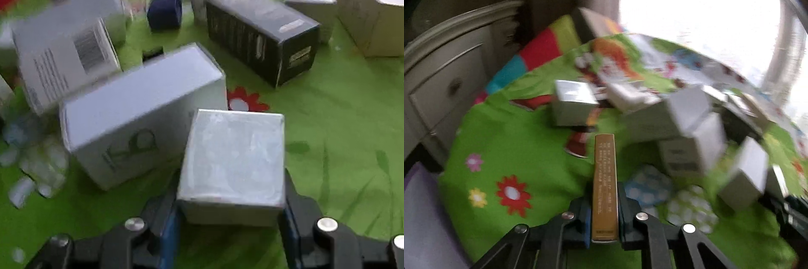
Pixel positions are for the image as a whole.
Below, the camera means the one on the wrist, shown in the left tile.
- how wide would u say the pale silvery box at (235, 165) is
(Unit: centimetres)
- 3.9 centimetres
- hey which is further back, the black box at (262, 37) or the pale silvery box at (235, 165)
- the black box
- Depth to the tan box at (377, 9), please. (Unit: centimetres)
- 16.9 centimetres
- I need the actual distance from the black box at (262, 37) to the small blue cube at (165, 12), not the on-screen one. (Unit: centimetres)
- 10.7 centimetres
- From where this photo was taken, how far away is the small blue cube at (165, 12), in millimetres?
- 220 millimetres
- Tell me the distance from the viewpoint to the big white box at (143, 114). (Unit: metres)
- 0.110 metres
